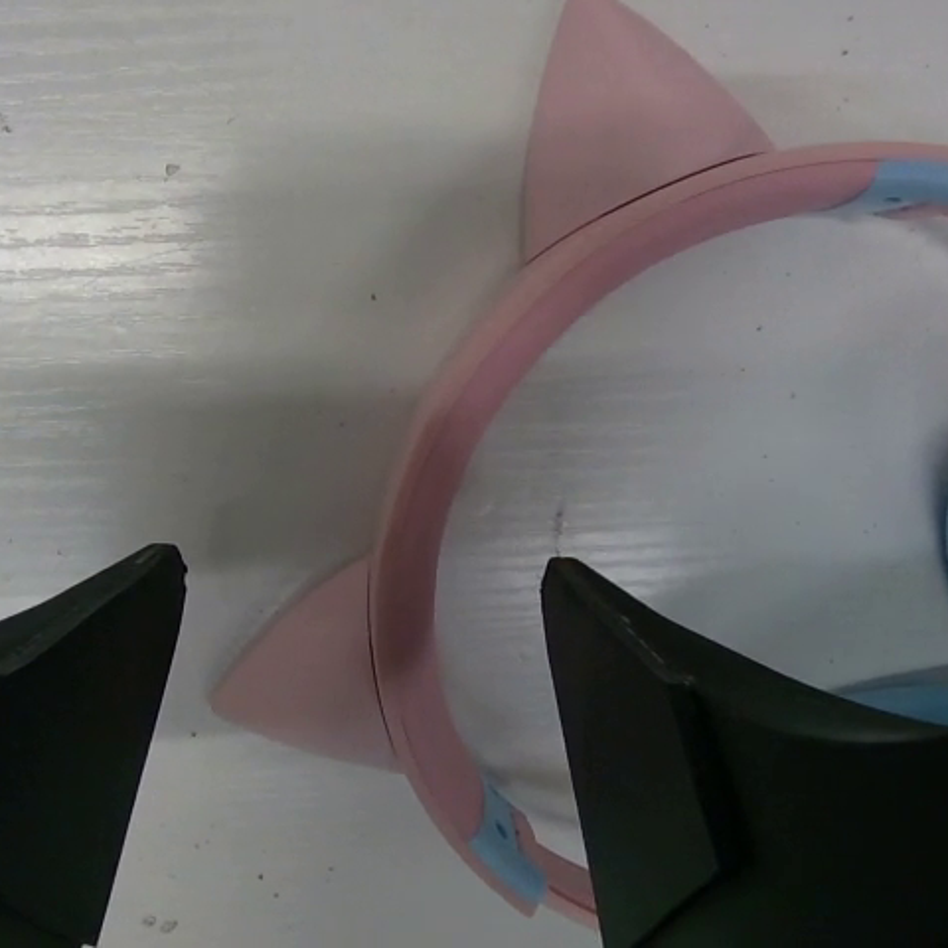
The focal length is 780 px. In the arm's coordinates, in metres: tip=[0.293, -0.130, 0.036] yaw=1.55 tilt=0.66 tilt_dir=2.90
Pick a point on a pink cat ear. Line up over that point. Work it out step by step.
Pink cat ear: pixel (632, 117)
Going straight down, the gripper lands at: (344, 532)
Offset right in the picture ≈ 0.058 m
Offset up in the picture ≈ 0.086 m
Picture right, in the arm's axes = (cos(yaw), sin(yaw)) = (cos(1.55), sin(1.55)) = (0.021, 1.000)
Picture up, in the arm's axes = (-sin(yaw), cos(yaw)) = (-1.000, 0.021)
Move = offset right × picture right + offset up × picture up = 0.058 × (0.021, 1.000) + 0.086 × (-1.000, 0.021) = (-0.085, 0.060) m
Target = tip + move = (0.293, -0.130) + (-0.085, 0.060) = (0.208, -0.070) m
Length of the move = √((-0.085)² + 0.060²) = 0.104 m
Lined up already (within 0.02 m)? 0.104 ≥ 0.02, so no
